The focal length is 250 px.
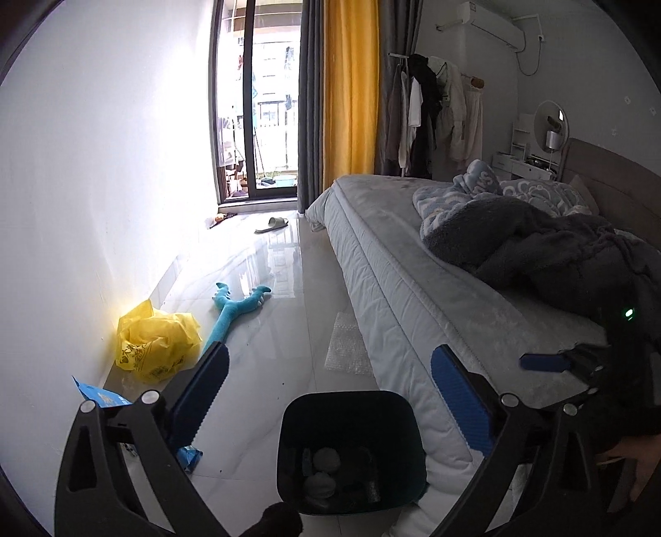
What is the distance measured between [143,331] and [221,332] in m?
0.30

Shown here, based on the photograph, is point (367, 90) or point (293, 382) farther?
point (367, 90)

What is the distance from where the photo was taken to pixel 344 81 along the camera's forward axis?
1.46 m

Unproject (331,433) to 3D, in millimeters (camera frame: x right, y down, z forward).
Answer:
(5, 331, 456)

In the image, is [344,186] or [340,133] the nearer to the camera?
[344,186]

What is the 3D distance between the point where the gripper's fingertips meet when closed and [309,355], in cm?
74.0

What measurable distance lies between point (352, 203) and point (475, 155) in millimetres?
1651

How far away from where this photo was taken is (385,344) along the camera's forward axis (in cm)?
48.3

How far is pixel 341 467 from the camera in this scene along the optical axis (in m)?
0.48

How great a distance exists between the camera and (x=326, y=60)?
1.35 meters

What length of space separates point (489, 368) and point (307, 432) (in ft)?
1.18

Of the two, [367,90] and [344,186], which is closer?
[344,186]

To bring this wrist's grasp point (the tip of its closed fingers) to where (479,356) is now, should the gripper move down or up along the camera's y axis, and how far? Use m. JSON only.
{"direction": "down", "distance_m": 0.073}

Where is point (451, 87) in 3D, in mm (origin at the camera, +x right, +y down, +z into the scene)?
(971, -1474, 1428)

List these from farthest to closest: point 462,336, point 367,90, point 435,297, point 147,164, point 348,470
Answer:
point 367,90 > point 147,164 > point 348,470 > point 435,297 > point 462,336

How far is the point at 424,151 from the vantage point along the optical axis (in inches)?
66.36

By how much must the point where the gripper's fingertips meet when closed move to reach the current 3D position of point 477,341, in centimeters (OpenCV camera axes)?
(20.5, 5.8, 16.9)

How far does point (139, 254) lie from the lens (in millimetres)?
861

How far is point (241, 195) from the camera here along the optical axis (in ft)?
7.29

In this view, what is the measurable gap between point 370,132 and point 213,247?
1.43 metres

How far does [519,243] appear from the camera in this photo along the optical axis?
352 millimetres

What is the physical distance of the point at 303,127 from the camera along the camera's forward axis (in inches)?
63.71

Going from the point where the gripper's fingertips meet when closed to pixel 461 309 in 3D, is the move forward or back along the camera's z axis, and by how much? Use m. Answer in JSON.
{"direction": "forward", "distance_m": 0.227}

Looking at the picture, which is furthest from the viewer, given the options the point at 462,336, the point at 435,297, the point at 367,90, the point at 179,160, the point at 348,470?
the point at 367,90

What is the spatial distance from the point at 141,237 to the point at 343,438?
1.07 meters

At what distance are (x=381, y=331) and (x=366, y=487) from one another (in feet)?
1.27

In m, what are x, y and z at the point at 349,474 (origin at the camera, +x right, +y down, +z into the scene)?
(0.050, 0.474, 0.463)
